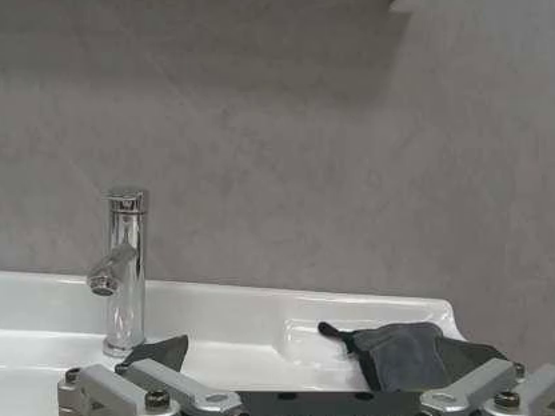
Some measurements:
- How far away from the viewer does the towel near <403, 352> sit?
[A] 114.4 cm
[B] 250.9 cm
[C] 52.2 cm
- C
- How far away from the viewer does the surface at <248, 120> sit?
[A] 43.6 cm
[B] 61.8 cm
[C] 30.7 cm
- B
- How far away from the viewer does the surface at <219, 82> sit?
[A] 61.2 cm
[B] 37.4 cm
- A
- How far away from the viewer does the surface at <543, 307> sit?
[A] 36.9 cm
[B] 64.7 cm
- B
